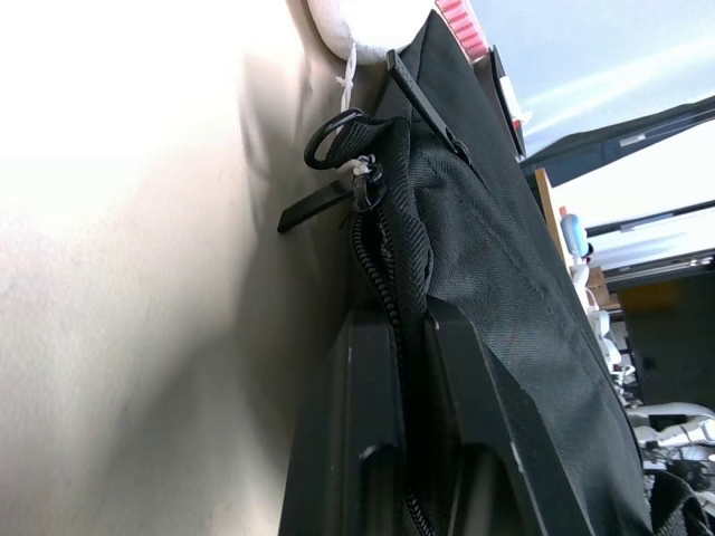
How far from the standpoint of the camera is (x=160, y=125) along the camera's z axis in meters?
0.09

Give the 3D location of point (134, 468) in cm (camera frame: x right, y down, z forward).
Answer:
(-3.7, 3.3, 7.1)

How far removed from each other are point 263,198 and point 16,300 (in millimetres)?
61

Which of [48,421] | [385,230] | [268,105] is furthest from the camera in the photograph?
[268,105]

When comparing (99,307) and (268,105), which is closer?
(99,307)

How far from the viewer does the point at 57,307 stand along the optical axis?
68mm

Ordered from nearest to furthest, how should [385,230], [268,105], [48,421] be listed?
[48,421] → [385,230] → [268,105]

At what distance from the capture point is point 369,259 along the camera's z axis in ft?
0.30

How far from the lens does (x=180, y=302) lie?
86 millimetres

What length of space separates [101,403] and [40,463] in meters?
0.01

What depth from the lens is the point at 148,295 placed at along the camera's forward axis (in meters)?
0.08

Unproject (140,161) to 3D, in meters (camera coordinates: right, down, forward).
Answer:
(-0.044, -0.021, 0.087)

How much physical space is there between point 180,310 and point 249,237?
28 mm

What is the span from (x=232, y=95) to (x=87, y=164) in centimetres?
5.0

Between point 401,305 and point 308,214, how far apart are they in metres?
0.04

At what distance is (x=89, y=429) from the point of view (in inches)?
2.66

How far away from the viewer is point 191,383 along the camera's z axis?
0.08m

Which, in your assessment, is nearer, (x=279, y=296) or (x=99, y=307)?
(x=99, y=307)

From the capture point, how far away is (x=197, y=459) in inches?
3.14

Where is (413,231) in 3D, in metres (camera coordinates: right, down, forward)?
(0.011, -0.007, 0.086)

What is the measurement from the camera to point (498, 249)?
0.14 m

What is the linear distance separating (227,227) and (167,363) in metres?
0.04

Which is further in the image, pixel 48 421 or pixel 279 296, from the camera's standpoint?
pixel 279 296
